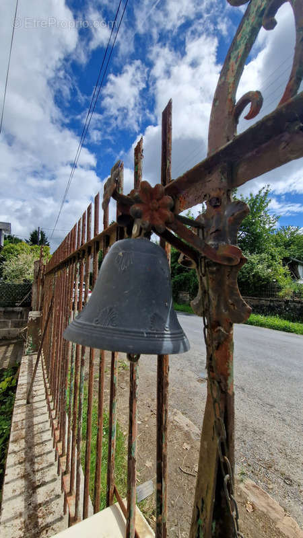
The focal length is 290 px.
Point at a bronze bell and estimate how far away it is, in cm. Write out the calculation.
Position in the image: (130, 304)
Opposite edges: (122, 351), (143, 238)
Size in the image = sqrt((143 - 122)^2 + (351 - 238)^2) = 115 px
True size: about 16.5 cm
Depth = focal length * true size / size in the image = 290 * 16.5 / 115 = 41.6 cm
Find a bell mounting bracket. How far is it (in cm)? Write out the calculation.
Position in the image: (164, 220)
Opposite edges: (105, 185), (238, 262)
Size in the image = sqrt((238 - 105)^2 + (262 - 185)^2) = 154 px
True size: about 21.8 cm
Depth = focal length * true size / size in the image = 290 * 21.8 / 154 = 41.1 cm
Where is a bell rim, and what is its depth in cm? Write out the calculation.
Position in the image: (128, 338)
Opposite edges: (63, 333), (188, 345)
Size in the image = sqrt((188 - 63)^2 + (345 - 333)^2) = 126 px
True size: about 16.8 cm
Depth = focal length * true size / size in the image = 290 * 16.8 / 126 = 38.7 cm
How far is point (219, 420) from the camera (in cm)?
34.2
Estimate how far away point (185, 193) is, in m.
0.41
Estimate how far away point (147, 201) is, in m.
0.42
